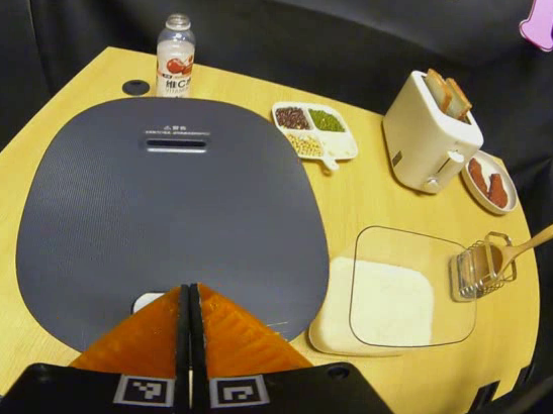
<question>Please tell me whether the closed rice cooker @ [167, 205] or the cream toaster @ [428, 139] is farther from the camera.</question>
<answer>cream toaster</answer>
